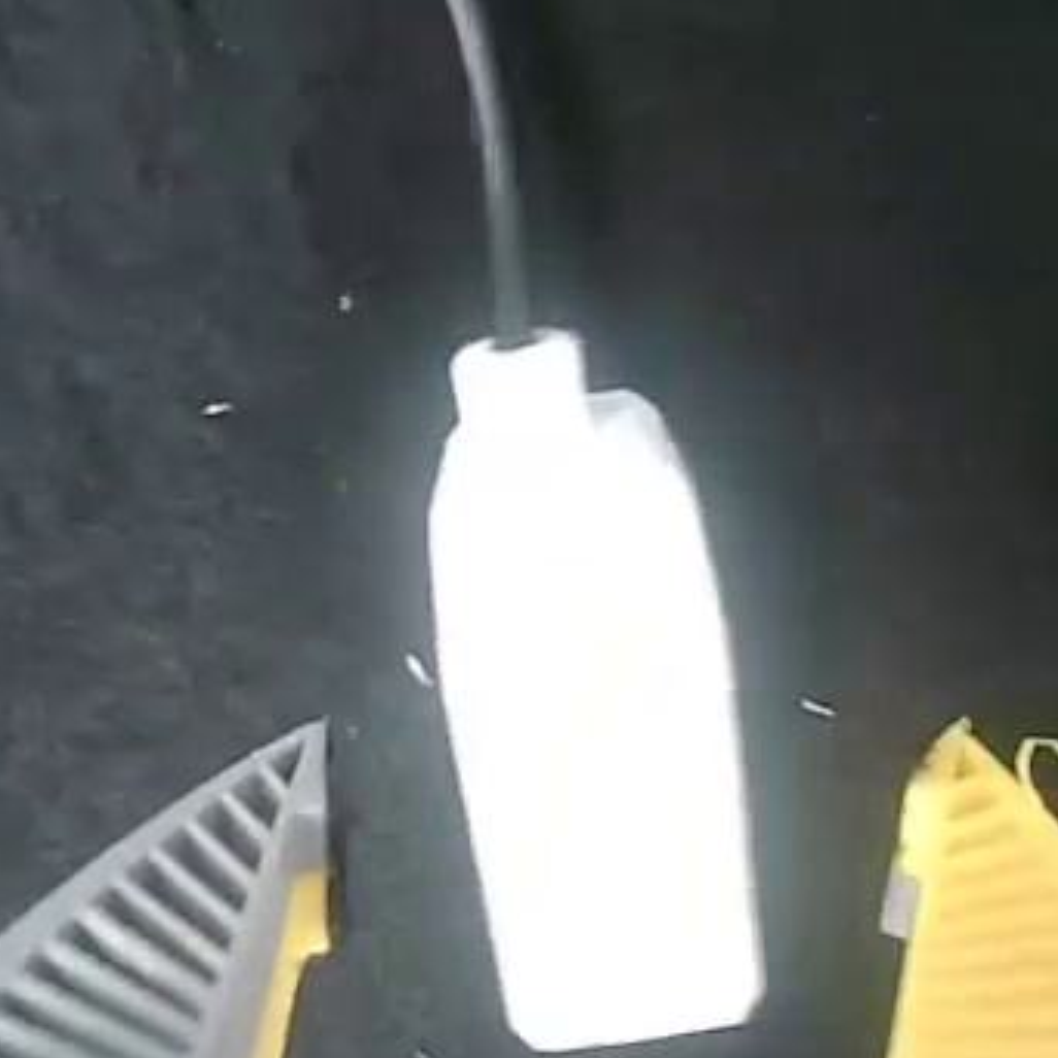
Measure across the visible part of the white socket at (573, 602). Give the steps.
Physical span ~ 6.3 cm
Edge pixels: (528, 345), (650, 1040)
Span in pixels = sqrt((650 - 528)**2 + (1040 - 345)**2) = 706 px
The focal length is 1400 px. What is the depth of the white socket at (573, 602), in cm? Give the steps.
Depth = focal length * physical span / span in pixels = 1400 * 6.3 / 706 = 12.5 cm
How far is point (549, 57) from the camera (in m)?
0.120
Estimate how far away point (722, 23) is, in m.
0.119
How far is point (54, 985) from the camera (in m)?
0.095
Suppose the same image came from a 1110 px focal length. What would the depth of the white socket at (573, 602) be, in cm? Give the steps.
Depth = focal length * physical span / span in pixels = 1110 * 6.3 / 706 = 9.9 cm
